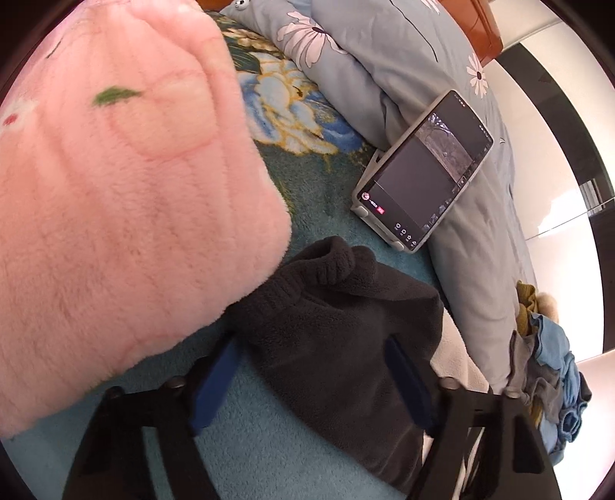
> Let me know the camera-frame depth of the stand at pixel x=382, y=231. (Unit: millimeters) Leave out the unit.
172
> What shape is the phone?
A rectangle with rounded corners.
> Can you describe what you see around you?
I see a dark garment lying on a teal, floral-patterned surface, with a fluffy pink fabric item to its left. A phone is propped up against grey bedding printed with daisies, and a pile of crumpled clothes sits off to the right. My dark gripper fingers show at the bottom of the view.
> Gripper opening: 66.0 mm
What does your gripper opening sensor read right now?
My gripper opening reads 66.0 mm.
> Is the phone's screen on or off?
The phone's screen is on.
